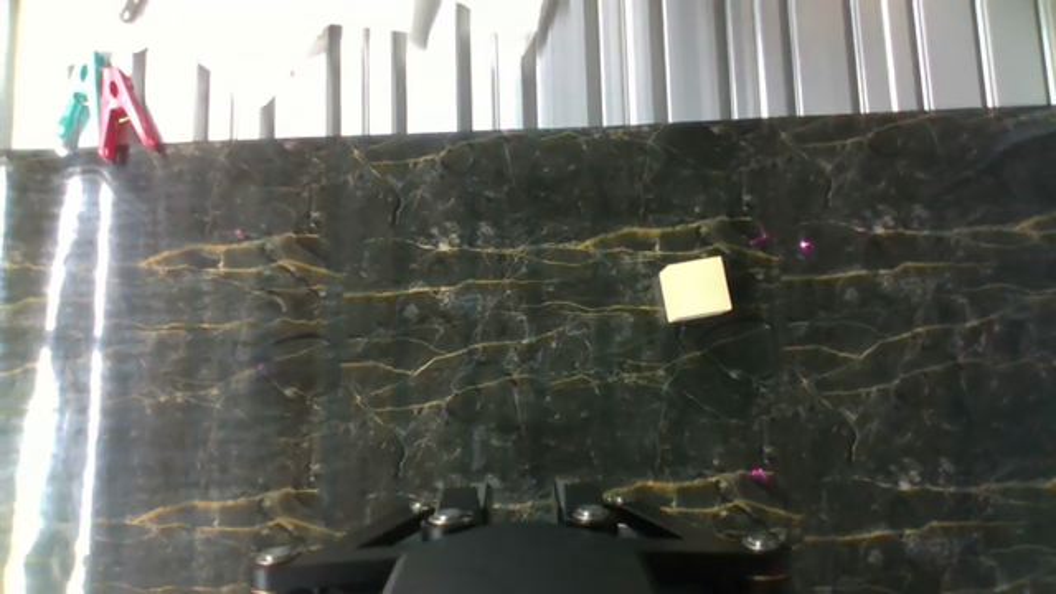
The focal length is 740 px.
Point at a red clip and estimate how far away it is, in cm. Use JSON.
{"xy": [119, 104], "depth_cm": 44.4}
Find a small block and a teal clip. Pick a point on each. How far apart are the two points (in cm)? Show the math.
Small block: at (695, 287), depth: about 41.5 cm
Teal clip: at (83, 108), depth: about 45.3 cm
Offset across the image: about 37.8 cm
Depth offset = 45.3 - 41.5 = 3.8 cm
Distance = sqrt(offset across the image^2 + depth offset^2) = sqrt(37.8^2 + 3.8^2) = 38.0 cm
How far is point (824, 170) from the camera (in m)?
0.449
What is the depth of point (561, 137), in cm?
45.3
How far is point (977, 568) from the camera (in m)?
0.417
